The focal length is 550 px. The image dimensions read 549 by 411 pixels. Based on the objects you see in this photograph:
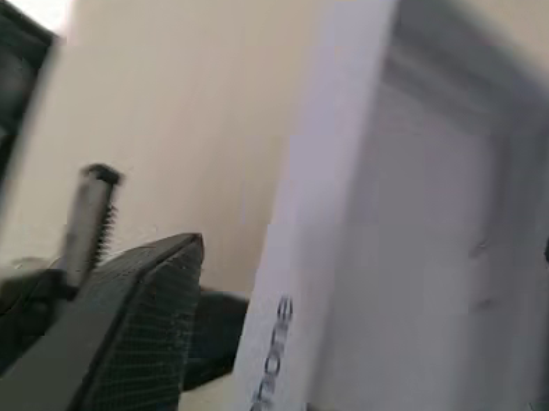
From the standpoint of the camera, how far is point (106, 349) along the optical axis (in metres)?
0.065

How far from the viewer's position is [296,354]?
0.328 ft

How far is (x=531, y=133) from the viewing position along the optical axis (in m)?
0.161

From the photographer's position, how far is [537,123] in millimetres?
160

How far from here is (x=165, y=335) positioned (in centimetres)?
8.1

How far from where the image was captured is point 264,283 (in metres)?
0.112

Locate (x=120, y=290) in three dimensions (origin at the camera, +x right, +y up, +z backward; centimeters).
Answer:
(-2.0, -1.1, -7.5)

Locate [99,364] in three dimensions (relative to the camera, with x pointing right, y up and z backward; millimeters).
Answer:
(-19, -18, -63)

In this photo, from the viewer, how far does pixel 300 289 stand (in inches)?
4.07

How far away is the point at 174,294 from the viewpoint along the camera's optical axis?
0.284 feet

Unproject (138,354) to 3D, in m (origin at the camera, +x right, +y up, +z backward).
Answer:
(-0.017, -0.019, -0.072)

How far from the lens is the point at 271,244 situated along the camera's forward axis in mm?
114
